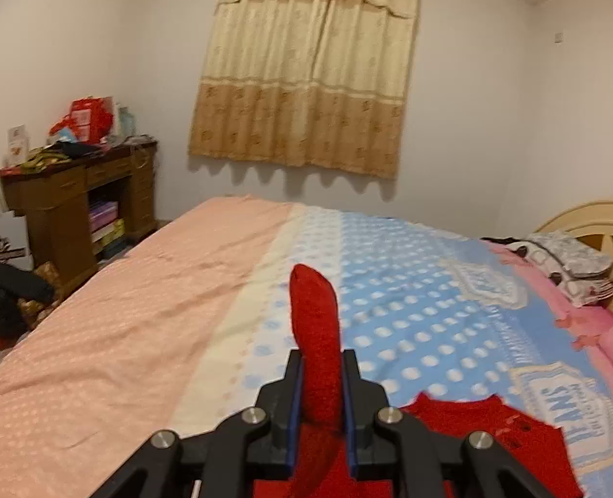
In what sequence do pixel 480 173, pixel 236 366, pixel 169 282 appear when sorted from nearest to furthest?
1. pixel 236 366
2. pixel 169 282
3. pixel 480 173

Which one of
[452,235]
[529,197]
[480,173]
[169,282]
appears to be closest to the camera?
[169,282]

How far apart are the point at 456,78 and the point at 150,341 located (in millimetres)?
2285

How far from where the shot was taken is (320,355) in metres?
0.106

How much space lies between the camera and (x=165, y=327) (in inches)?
18.04

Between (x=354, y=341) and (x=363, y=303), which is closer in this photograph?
(x=354, y=341)

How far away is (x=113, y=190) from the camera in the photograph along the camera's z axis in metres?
1.755

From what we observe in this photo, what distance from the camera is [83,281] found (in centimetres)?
140.5

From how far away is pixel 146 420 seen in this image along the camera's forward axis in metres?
0.300

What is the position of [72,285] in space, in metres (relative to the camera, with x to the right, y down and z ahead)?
(-1.349, 0.159, 1.299)

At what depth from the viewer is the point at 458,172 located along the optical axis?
6.297 ft

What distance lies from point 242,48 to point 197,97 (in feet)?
1.549

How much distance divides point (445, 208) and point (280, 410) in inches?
88.43

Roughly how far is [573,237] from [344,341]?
1.505 meters

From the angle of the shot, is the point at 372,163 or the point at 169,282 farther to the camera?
the point at 372,163

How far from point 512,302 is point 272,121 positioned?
177.1 cm

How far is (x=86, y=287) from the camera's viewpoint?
0.542 m

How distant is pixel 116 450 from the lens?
243 millimetres

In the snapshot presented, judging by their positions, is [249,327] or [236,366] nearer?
[236,366]

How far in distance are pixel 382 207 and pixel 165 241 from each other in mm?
1640

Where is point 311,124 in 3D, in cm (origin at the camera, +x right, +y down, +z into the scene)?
(2.8, -84.1, 187.4)

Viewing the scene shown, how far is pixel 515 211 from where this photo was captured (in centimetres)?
177.2

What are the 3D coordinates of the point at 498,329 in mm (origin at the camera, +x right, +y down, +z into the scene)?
(473, 187, 598)
